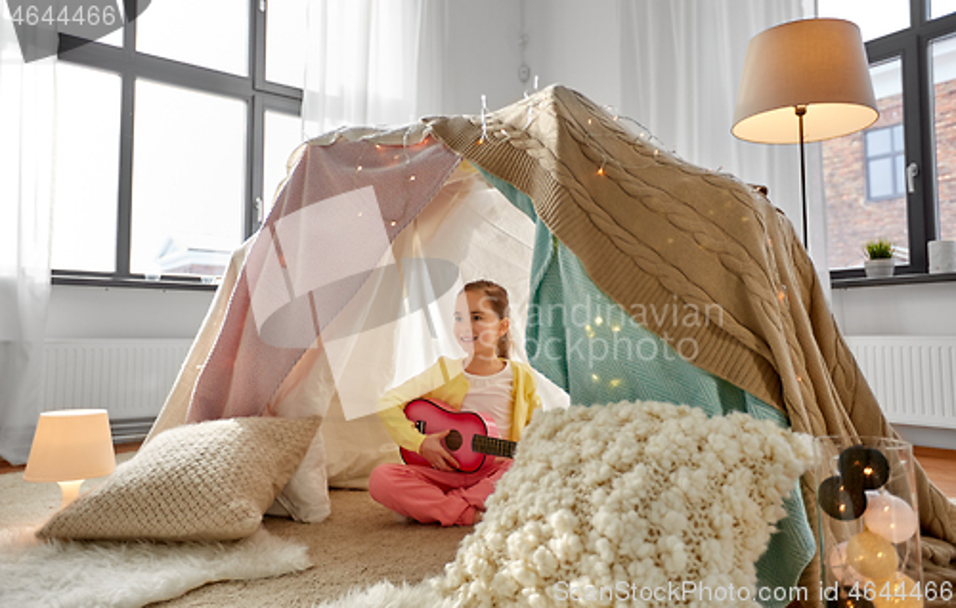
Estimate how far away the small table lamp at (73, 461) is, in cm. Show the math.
Edge pixels: (64, 410), (64, 507)
True size: about 20.9 cm
Size in pixels = 507 - 410 = 97 px
Focal length: about 650 px
Distance = focal length * true size / size in pixels = 650 * 20.9 / 97 = 140.1 cm
